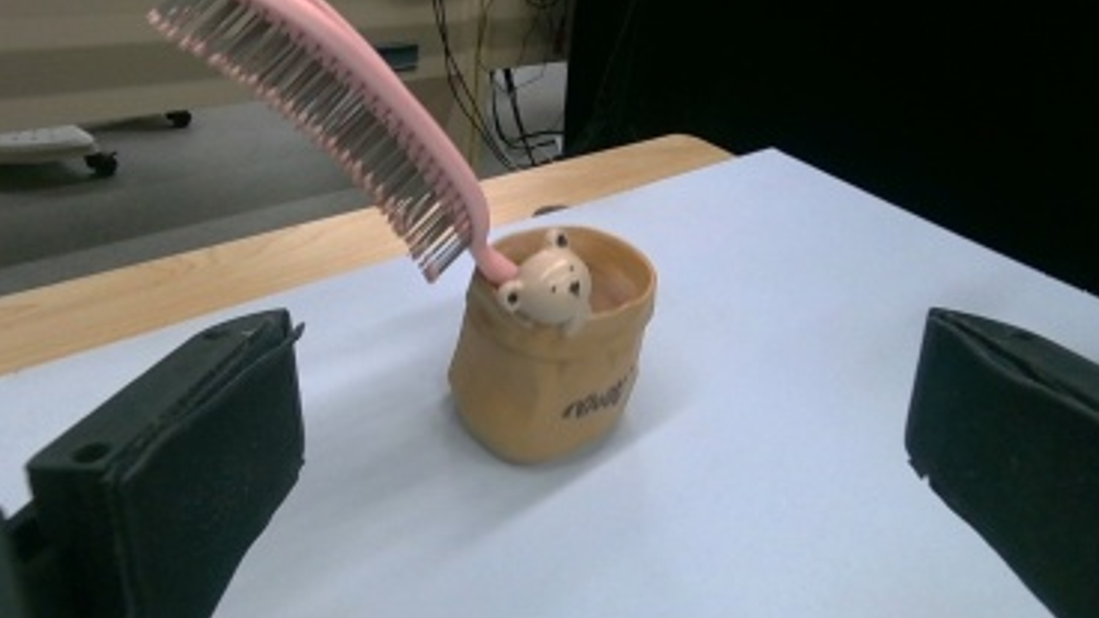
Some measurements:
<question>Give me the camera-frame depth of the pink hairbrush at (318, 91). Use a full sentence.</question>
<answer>The pink hairbrush at (318, 91) has a depth from the camera of 17.7 centimeters.</answer>
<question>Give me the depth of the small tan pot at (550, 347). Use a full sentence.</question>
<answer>The small tan pot at (550, 347) has a depth from the camera of 24.1 centimeters.</answer>
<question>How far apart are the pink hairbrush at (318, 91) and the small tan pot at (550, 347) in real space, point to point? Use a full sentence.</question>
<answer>The pink hairbrush at (318, 91) and the small tan pot at (550, 347) sit about 11.9 centimeters from each other.</answer>
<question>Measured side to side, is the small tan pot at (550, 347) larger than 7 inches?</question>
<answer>no</answer>
